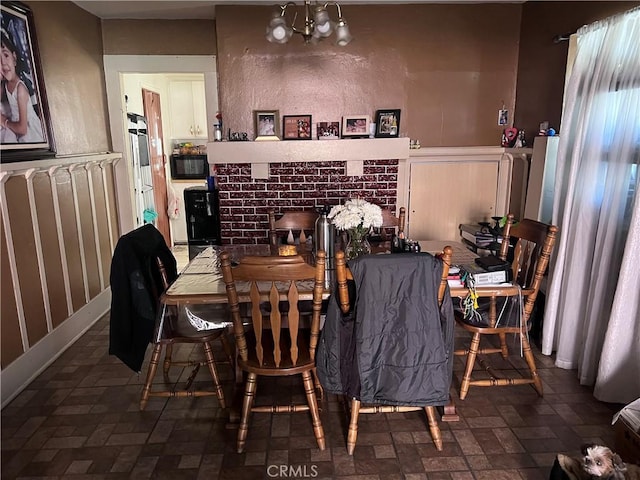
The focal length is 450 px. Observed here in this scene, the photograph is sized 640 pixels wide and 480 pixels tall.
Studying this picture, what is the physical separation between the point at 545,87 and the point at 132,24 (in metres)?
3.37

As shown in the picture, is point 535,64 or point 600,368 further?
point 535,64

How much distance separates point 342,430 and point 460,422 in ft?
1.94

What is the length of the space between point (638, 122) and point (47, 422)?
3.30m

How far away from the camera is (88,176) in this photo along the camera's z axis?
11.2ft

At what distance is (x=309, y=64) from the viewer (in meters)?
3.66

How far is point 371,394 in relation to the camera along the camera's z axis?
1.87 metres

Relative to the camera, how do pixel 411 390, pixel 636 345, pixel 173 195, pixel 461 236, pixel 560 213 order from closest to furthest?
pixel 411 390
pixel 636 345
pixel 560 213
pixel 461 236
pixel 173 195

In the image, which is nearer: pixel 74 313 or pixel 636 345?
pixel 636 345

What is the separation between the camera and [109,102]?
3.89 m

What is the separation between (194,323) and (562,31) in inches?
118

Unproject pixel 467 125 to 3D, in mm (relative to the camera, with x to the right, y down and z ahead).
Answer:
(1255, -974, 3822)

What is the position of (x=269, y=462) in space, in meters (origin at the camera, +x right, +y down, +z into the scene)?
(-0.22, 0.98, 1.98)

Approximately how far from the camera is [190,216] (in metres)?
4.50

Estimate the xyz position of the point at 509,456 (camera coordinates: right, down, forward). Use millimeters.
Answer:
(839, 959, 1990)

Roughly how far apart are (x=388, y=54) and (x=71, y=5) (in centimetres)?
242

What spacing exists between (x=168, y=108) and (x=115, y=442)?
477 cm

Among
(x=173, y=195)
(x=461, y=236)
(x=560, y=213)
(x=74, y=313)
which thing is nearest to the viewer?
(x=560, y=213)

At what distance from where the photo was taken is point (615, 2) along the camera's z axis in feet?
8.08

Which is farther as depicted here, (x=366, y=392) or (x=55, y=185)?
(x=55, y=185)

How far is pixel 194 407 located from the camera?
2.39 meters

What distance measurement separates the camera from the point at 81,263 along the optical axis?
3312mm

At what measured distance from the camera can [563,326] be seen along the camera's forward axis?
2660 mm
